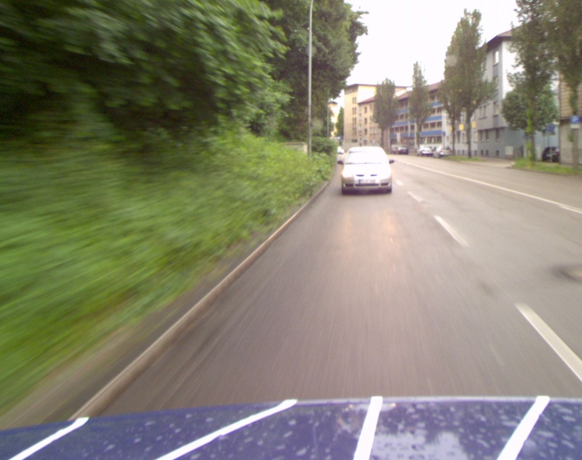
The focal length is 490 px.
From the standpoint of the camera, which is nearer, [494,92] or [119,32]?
[119,32]

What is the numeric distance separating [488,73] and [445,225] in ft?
156

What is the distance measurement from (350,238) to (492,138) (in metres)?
48.1

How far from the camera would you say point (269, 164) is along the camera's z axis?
12536 mm

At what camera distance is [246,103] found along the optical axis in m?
8.35

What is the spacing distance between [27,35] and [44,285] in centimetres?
539

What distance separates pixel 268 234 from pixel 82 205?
163 inches

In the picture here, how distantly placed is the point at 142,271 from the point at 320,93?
107 ft

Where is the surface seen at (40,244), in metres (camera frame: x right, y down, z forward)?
(-2.22, 0.08, 5.09)

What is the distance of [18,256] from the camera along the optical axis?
15.5 feet

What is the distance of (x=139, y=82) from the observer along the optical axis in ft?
25.4

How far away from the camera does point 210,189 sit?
9438mm

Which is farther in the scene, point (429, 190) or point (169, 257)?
point (429, 190)

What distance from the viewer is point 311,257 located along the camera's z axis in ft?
25.5

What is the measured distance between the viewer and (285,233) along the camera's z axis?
31.5ft

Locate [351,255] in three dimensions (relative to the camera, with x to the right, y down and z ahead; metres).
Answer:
(1.02, 0.38, 7.76)

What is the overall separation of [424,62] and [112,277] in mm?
76188

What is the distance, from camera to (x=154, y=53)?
309 inches

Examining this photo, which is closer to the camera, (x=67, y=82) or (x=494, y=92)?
(x=67, y=82)

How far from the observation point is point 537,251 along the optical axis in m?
7.64

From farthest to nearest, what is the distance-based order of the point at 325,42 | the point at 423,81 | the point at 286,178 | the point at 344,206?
the point at 423,81 > the point at 325,42 > the point at 344,206 > the point at 286,178

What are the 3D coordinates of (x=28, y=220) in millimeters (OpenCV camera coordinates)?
(-2287, -128, 4987)

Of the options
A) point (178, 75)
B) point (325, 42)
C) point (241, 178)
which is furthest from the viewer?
point (325, 42)
